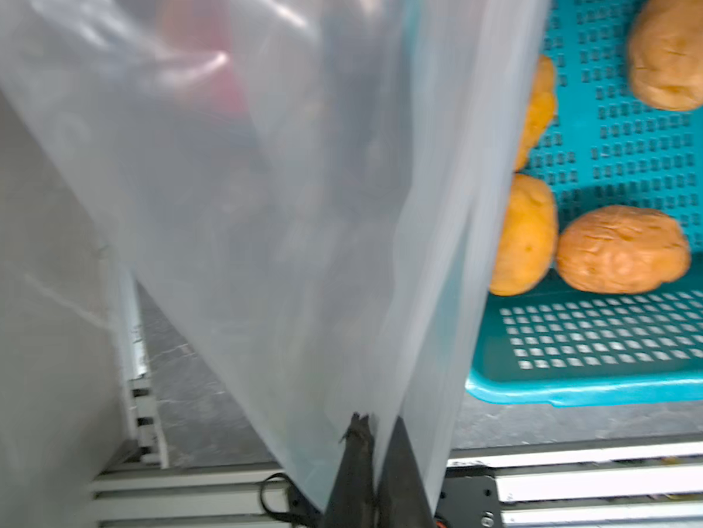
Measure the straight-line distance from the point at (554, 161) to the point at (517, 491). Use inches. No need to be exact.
11 in
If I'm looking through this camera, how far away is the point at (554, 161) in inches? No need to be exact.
12 in
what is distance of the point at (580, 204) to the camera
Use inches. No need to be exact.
12 in
